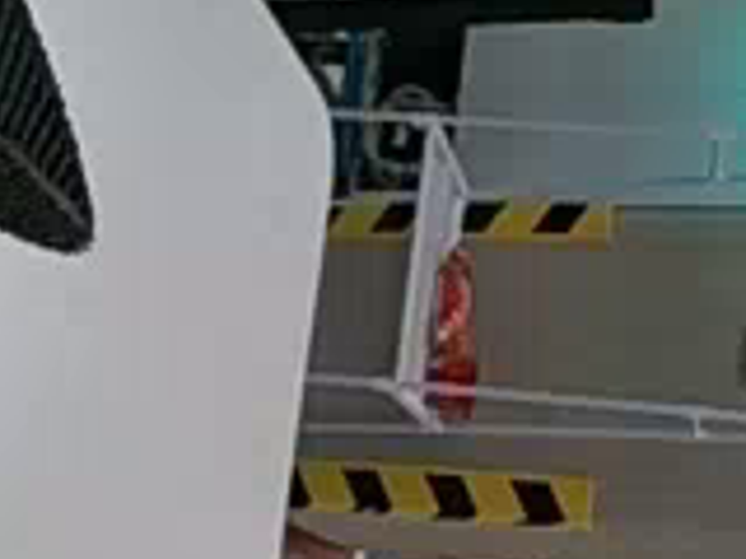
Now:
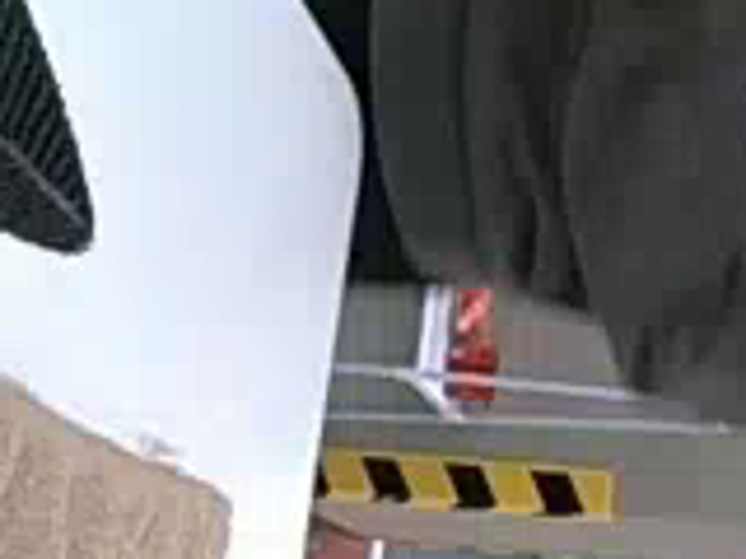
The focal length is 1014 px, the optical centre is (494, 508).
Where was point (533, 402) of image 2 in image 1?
[514, 412]
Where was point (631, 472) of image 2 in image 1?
[612, 481]
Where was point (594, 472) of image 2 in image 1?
[575, 481]
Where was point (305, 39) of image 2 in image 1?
[274, 53]
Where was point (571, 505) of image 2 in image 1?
[552, 514]
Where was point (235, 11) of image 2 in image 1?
[202, 25]
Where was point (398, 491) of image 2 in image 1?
[379, 501]
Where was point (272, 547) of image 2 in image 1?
out of view
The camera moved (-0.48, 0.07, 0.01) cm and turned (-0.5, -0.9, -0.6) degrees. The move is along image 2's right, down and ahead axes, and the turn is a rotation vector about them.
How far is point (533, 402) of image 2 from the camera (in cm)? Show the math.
Same point in image 1: (514, 412)
Lens distortion: small
With the camera's turn undone = (514, 412) rotated by (0.5, 0.9, 0.6) degrees = (531, 403)
Disparity in x = 531 - 533 = -2 px, too small to triangulate
Estimated depth: about 214.4 cm
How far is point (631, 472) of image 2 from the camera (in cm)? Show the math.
Same point in image 1: (612, 481)
Lens distortion: small
With the camera's turn undone = (612, 481) rotated by (0.5, 0.9, 0.6) degrees = (629, 473)
Disparity in x = 629 - 631 = -2 px, too small to triangulate
Estimated depth: about 211.1 cm
